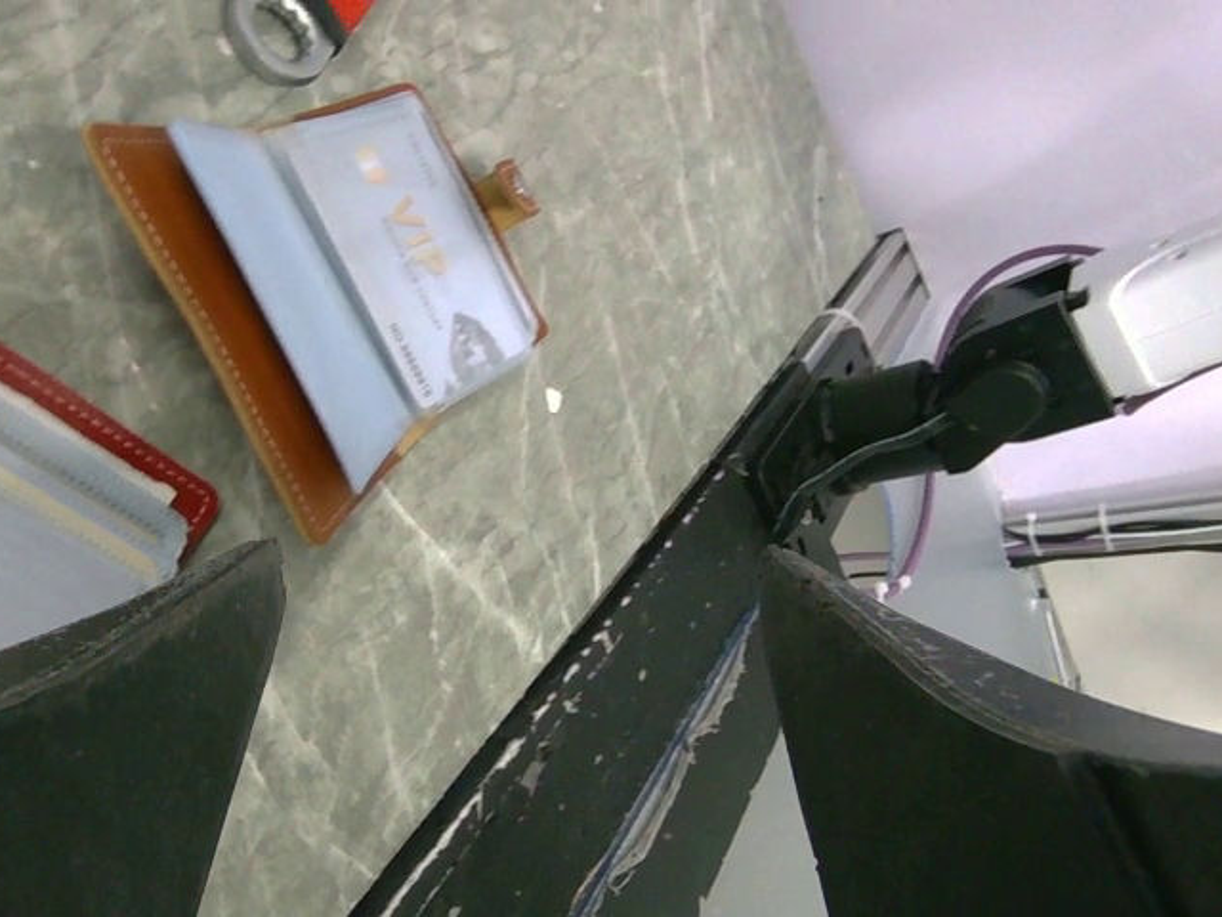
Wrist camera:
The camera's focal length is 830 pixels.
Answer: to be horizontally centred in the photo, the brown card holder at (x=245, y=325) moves right.
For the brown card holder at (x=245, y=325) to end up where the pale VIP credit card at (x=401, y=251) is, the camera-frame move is 2.4 centimetres to the right, 3.5 centimetres up and 7.0 centimetres forward.
